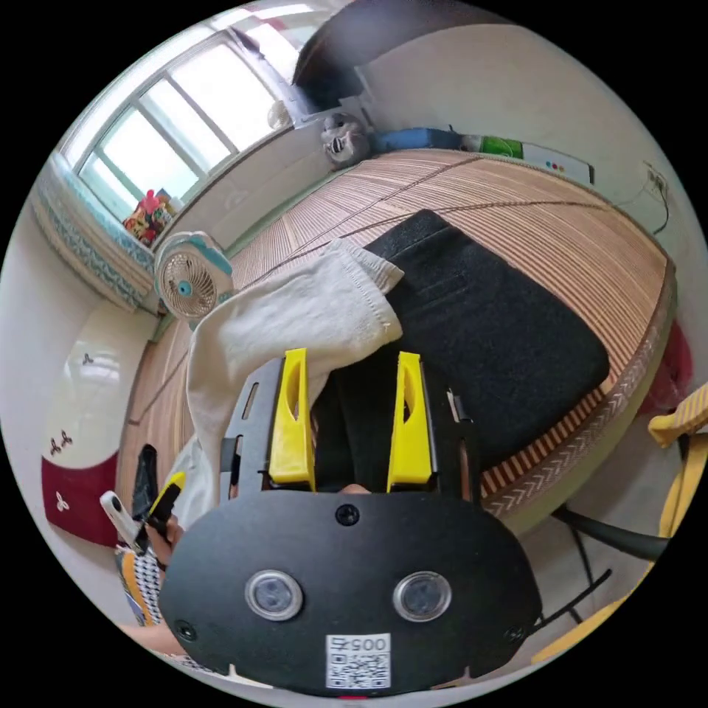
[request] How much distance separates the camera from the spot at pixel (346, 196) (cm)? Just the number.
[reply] 63.1
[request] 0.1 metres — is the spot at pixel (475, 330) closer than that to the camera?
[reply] No
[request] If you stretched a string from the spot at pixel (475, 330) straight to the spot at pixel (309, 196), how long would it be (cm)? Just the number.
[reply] 114.1
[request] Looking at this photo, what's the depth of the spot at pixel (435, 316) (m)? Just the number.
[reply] 0.218
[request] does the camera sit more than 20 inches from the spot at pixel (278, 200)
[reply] Yes
